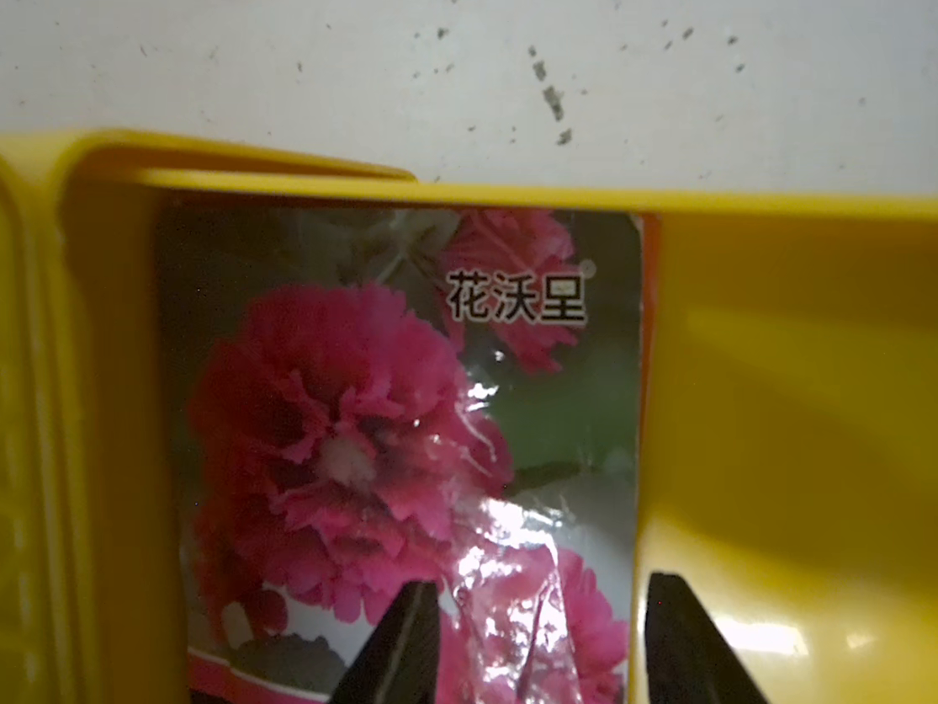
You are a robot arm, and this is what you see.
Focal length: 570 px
Question: How much should the hand move in the plane at right angles to the fingers to point right at the magenta seed bag at 401,358? [cm] Tell me briefly.
Answer: Move the gripper 2.7cm to the left and 2.7cm up.

Question: how much further forward from the jaw tips to the magenta seed bag at 401,358
[cm] Tell me briefly.
Answer: I'd say 3.0cm.

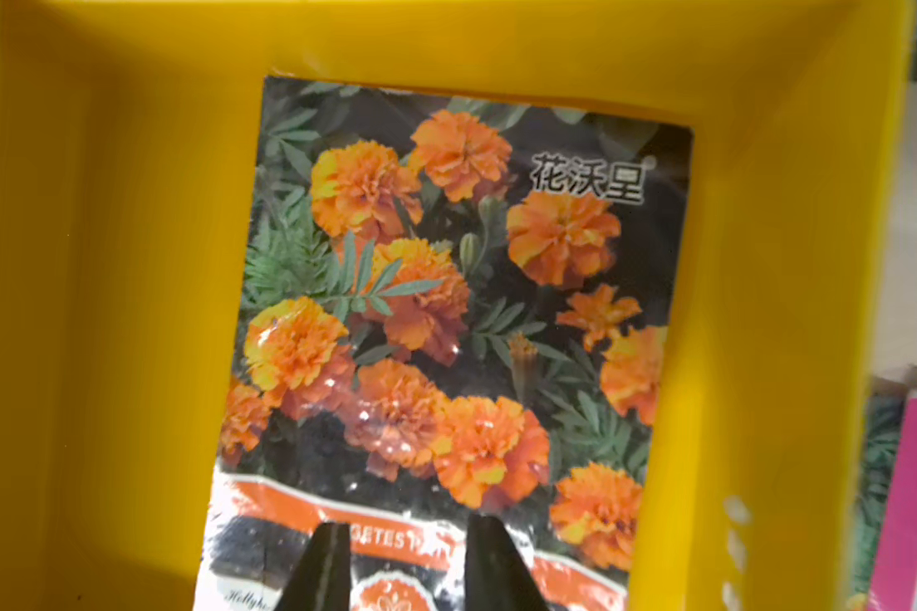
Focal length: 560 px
Question: How much should the hand move in the plane at right angles to the fingers to point right at the marigold packet at 468,233? [cm] Tell me briefly.
Answer: Move the gripper 1.6cm to the right and 2.5cm up.

Question: how much further forward from the jaw tips to the marigold packet at 468,233
[cm] Tell me briefly.
Answer: I'd say 6.3cm.

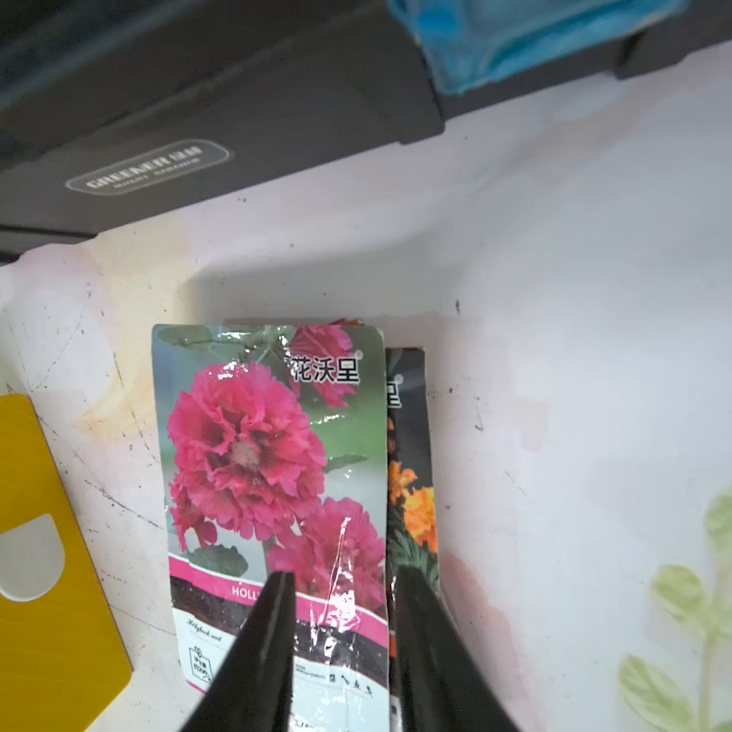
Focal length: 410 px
Question: How much should the hand move in the plane at right angles to the fingers to point right at the magenta seed bag at 270,398? [cm] Tell me briefly.
Answer: Move the gripper 2.9cm to the left and 0.3cm up.

Question: how much further forward from the jaw tips to the magenta seed bag at 270,398
[cm] Tell me briefly.
Answer: I'd say 7.5cm.

